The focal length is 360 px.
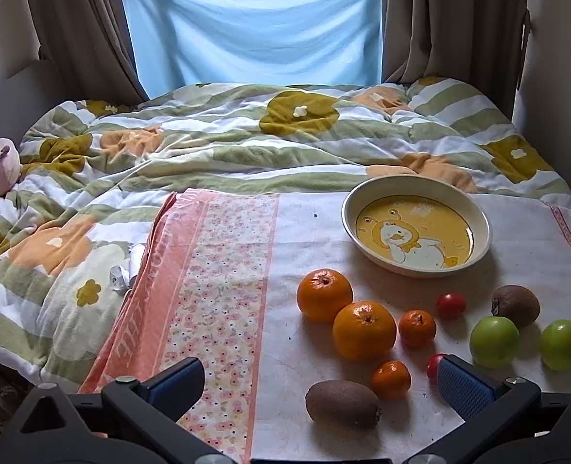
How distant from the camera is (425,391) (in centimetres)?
30.1

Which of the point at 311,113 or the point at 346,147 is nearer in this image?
the point at 346,147

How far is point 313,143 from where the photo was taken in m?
1.021

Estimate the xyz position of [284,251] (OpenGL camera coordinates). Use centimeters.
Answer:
(-0.1, -2.5, -46.6)

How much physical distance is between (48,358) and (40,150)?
0.819 metres

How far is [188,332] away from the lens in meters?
0.382

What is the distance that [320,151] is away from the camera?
3.225 ft

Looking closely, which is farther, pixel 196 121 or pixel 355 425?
pixel 196 121

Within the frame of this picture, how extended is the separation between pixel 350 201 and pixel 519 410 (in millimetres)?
425

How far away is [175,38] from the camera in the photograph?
1491 mm

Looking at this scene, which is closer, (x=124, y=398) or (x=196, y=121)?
(x=124, y=398)

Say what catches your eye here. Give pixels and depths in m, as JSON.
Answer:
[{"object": "cloth", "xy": [306, 241], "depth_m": 0.474}, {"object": "yellow duck-print bowl", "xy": [481, 224], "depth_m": 0.436}, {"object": "floral quilt", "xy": [228, 144], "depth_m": 1.088}]

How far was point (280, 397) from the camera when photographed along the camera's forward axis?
316 mm

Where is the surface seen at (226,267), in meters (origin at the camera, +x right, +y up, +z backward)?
(-0.074, -0.044, -0.452)

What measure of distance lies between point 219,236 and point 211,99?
0.977 m

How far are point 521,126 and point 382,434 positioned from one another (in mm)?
1536

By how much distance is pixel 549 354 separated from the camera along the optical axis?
28.0 cm

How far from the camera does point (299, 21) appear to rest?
4.702ft
